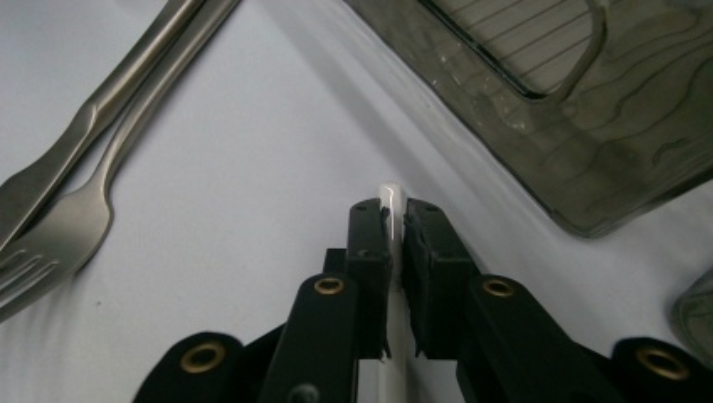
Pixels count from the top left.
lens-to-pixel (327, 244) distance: 0.11 m
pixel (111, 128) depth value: 0.13 m
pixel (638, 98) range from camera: 0.07 m
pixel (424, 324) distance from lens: 0.07 m
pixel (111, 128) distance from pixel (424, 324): 0.13 m
